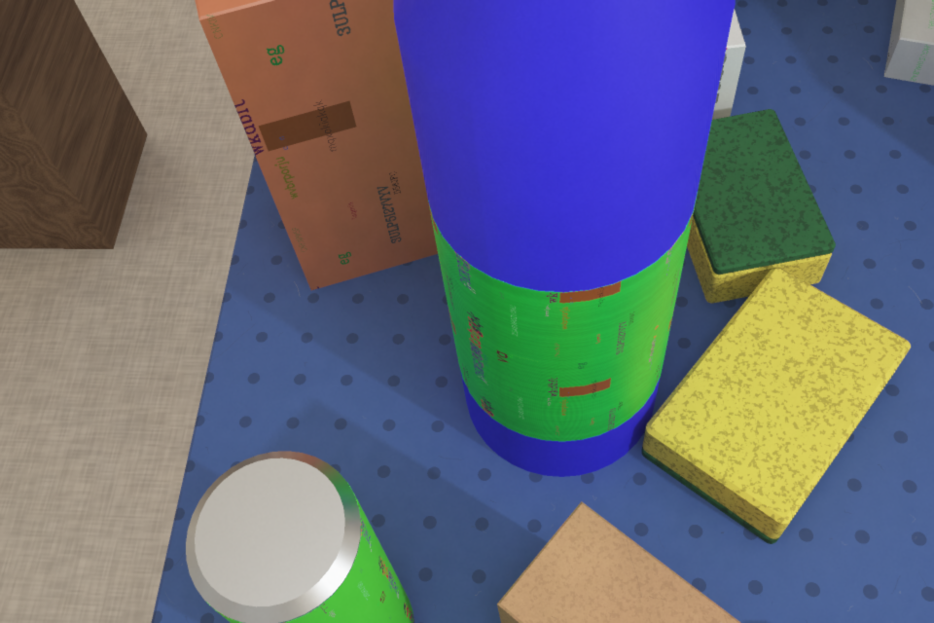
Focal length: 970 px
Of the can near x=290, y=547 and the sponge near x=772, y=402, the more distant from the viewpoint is the sponge.
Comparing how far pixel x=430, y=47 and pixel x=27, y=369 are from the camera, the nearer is pixel x=430, y=47.
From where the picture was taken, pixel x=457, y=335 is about 37 cm away.
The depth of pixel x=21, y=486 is 137 cm.
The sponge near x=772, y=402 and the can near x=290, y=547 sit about 22 cm from each other.
